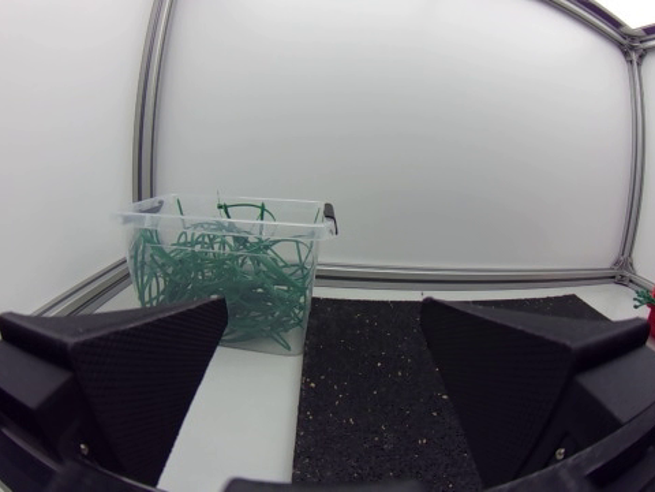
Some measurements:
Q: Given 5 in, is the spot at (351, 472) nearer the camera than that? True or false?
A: false
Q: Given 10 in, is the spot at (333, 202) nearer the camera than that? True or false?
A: false
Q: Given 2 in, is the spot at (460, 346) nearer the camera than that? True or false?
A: false
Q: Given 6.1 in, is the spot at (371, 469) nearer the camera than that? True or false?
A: false
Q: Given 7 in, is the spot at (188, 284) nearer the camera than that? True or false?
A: false
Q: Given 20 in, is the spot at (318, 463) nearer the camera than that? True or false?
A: true
